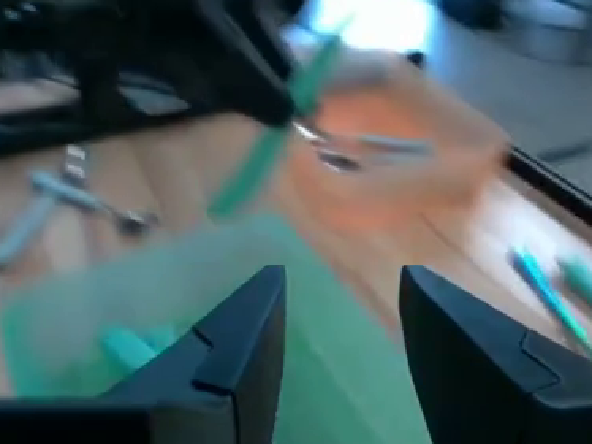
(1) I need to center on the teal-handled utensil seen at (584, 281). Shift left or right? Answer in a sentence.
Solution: Relative to the gripper, the teal-handled utensil seen at (584, 281) is on the right.
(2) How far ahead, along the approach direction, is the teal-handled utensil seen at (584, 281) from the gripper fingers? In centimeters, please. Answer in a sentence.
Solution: The axial distance from the jaws to the teal-handled utensil seen at (584, 281) is 26.4 cm.
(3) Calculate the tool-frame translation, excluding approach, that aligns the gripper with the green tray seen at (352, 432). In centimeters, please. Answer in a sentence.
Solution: Aligning the claw with the green tray seen at (352, 432) in the end effector's frame takes 1.7 cm right and 18.0 cm down.
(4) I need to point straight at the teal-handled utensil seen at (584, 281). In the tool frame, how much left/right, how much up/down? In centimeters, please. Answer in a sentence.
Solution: In the gripper's frame, pointing the fingers straight at the teal-handled utensil seen at (584, 281) calls for a shift of 21.0 cm right and 14.1 cm down.
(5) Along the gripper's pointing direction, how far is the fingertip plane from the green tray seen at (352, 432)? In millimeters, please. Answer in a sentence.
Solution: Measured along the approach axis, the fingertips are short of the green tray seen at (352, 432) by 148 mm.
